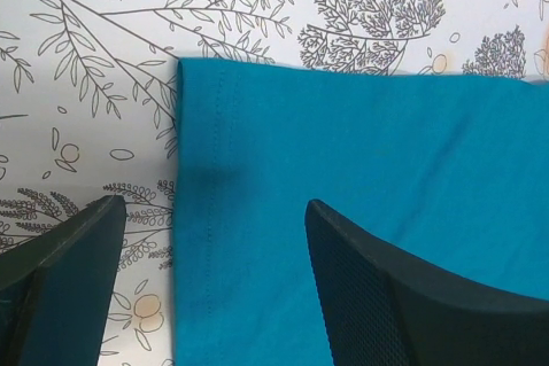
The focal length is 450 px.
left or right from the jaws to the teal cloth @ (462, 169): Right.
